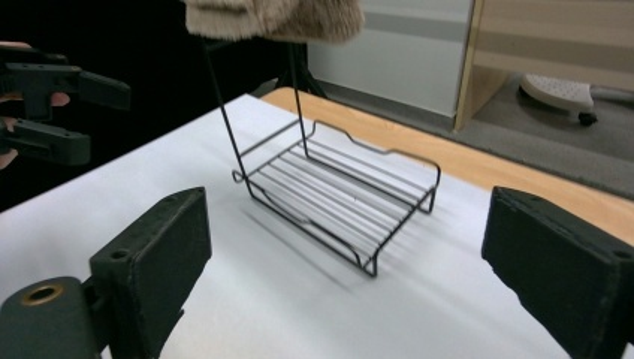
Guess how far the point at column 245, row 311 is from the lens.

roughly 30.5 centimeters

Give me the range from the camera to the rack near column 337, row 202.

roughly 40.0 centimeters

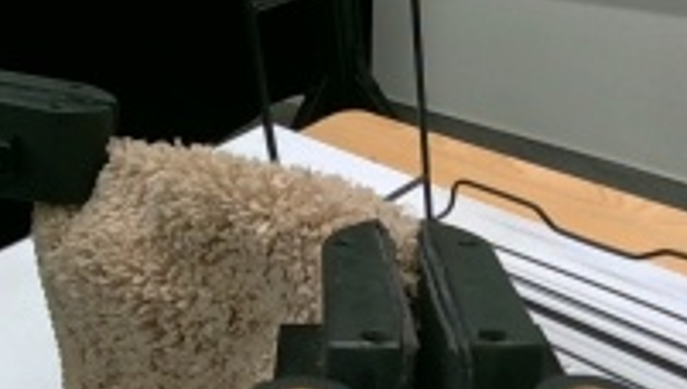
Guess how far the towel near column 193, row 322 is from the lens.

roughly 16.4 centimeters

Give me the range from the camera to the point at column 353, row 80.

roughly 162.4 centimeters

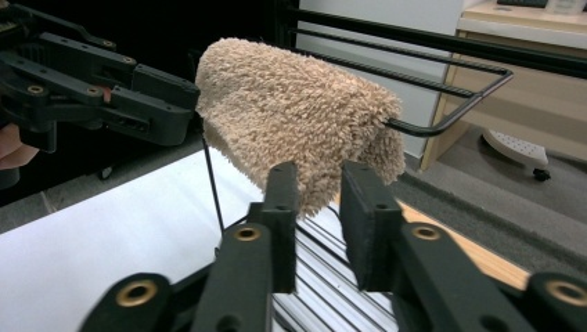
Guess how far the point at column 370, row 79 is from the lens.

roughly 149.6 centimeters

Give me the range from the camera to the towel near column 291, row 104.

roughly 15.3 centimeters

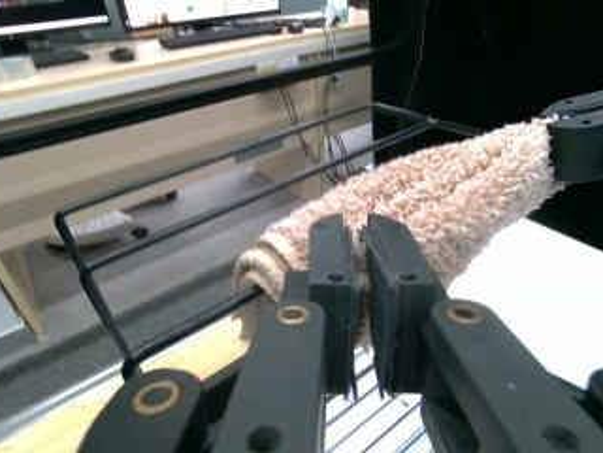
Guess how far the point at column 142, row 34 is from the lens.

roughly 149.6 centimeters

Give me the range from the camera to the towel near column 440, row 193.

roughly 13.8 centimeters

